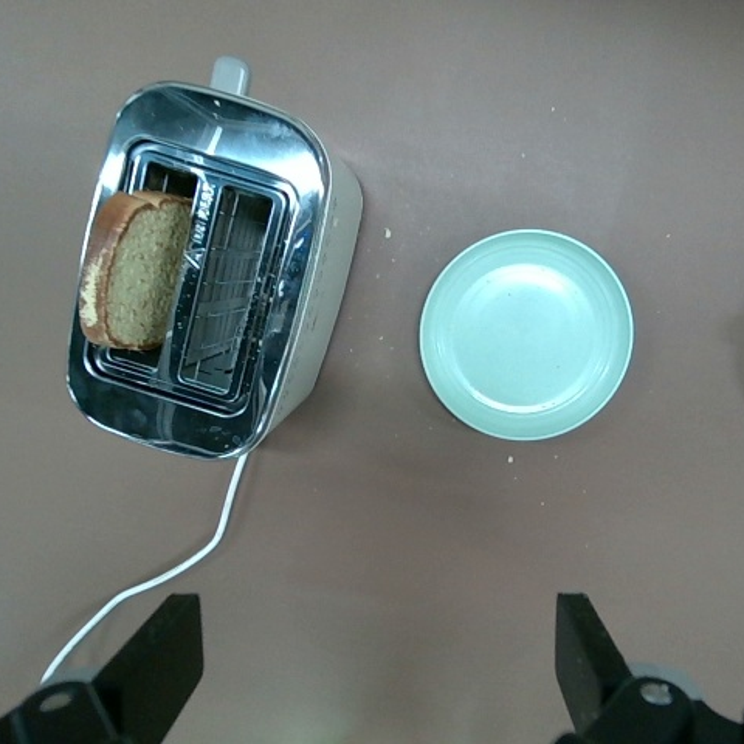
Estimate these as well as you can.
If the two vertical halves of the frame changed places, would the mint-green plate at (526, 318) be found to the right of the centre line?
=> no
If someone said the camera shows the toaster on the gripper's left, would you agree or disagree?
=> agree
